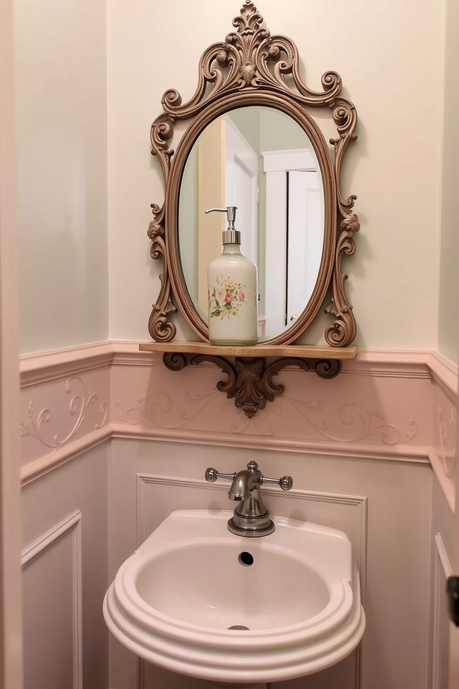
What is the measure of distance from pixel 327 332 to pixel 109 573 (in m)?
0.83

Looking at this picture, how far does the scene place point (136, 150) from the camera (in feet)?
3.96

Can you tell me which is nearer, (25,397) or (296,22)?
(25,397)

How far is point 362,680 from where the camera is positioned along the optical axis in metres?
1.09

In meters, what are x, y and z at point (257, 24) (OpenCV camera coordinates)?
(0.06, -0.70, 1.08)

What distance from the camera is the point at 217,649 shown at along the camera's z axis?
722 mm

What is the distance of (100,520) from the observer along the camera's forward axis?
121 centimetres

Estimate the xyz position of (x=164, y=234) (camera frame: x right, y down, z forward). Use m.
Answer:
(-0.16, -0.26, 1.17)

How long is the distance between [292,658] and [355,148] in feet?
3.18

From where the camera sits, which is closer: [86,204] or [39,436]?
[39,436]

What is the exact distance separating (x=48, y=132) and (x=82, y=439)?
651 mm

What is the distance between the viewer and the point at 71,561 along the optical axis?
1.08 m

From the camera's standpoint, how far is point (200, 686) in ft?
3.84

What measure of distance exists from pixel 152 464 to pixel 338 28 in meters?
1.09

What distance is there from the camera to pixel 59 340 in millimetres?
1021

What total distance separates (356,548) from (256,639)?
0.44m

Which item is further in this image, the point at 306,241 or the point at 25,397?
the point at 306,241

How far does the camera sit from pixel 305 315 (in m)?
1.09

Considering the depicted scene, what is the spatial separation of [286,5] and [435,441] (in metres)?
1.00

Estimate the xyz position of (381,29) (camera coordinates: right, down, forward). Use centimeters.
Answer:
(32, -67, 104)

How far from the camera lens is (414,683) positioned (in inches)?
41.9
